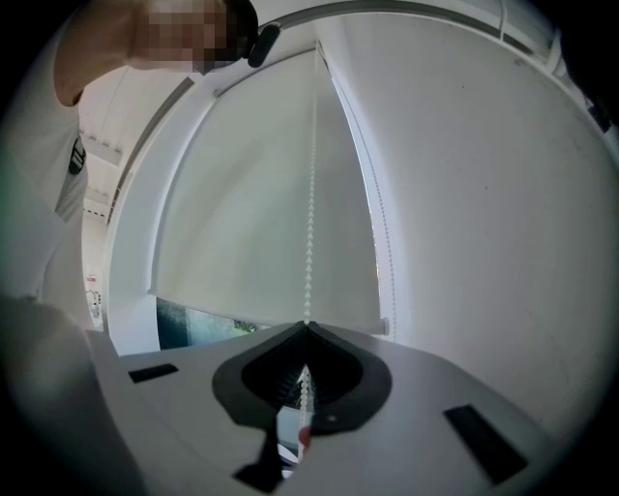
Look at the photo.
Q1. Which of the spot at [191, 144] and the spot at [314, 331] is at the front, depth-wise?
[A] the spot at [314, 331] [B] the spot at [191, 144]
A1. [A]

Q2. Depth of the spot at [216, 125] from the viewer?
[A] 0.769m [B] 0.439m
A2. [B]

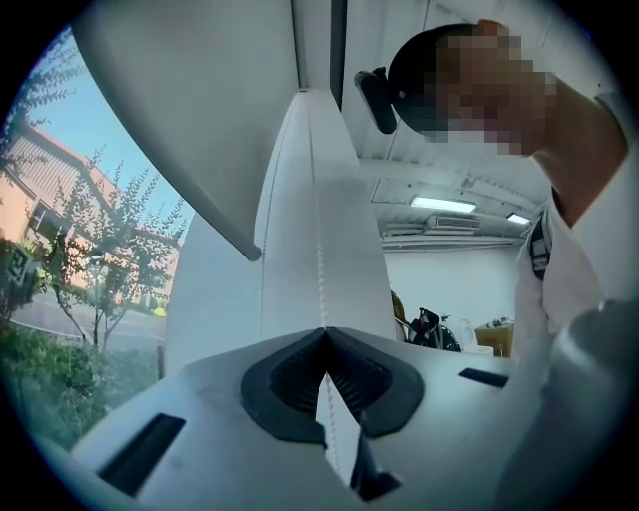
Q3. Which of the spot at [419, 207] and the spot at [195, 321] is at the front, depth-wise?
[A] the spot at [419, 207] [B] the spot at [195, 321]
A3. [B]

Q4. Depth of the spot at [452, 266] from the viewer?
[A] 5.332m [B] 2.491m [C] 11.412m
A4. [B]

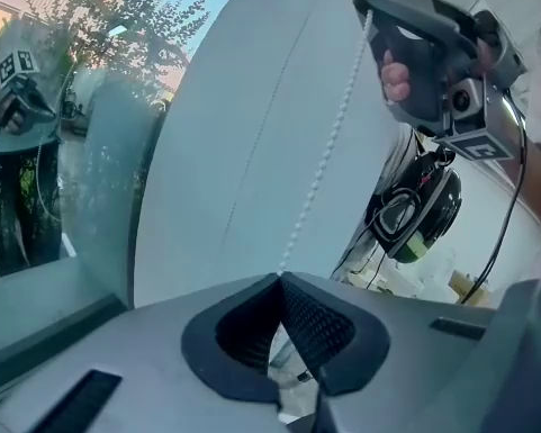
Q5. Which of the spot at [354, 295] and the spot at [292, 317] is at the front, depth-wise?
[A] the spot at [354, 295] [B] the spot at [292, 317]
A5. [A]

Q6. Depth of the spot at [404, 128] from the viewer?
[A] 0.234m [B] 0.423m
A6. [B]

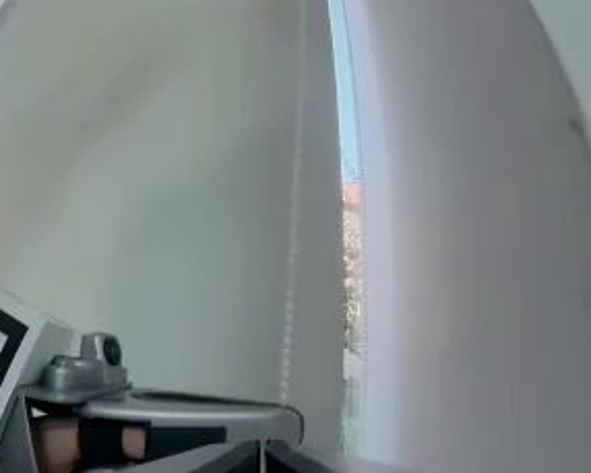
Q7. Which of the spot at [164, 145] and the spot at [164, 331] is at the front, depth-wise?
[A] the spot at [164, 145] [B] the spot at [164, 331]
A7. [B]

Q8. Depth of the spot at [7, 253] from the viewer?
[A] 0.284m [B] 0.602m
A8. [A]

